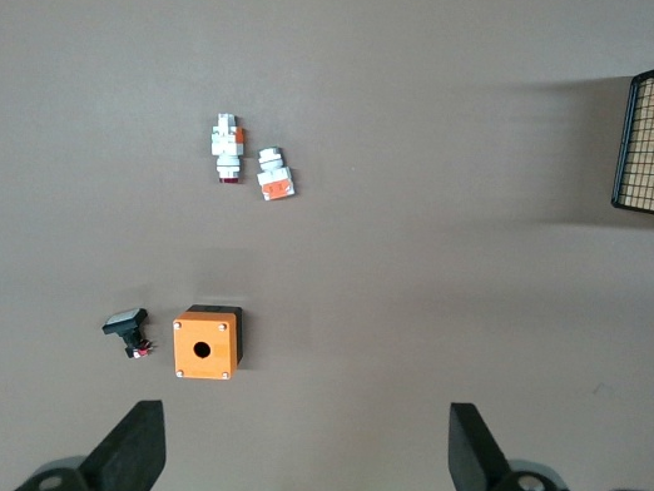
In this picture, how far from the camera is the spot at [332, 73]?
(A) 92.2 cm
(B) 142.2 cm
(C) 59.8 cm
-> C
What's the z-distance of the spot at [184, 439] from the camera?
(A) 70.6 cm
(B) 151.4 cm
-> A
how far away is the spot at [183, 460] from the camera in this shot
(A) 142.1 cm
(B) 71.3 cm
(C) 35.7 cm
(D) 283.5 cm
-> B
